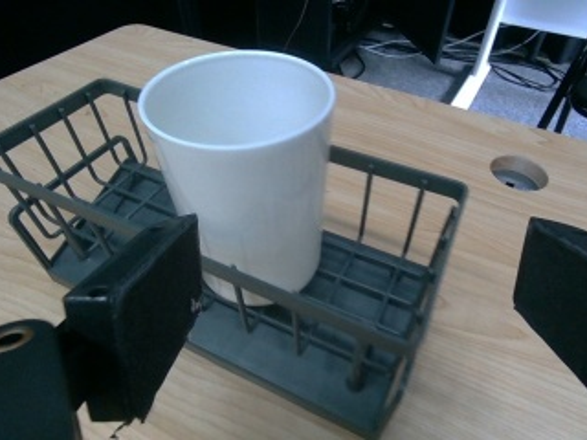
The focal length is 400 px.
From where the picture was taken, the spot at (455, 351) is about 9.2 inches away.
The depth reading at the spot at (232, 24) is 65.8 inches.
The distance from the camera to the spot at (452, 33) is 77.4 inches.
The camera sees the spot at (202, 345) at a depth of 8.9 inches.
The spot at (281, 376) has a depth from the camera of 8.3 inches.
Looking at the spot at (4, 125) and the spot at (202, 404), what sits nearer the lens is the spot at (202, 404).
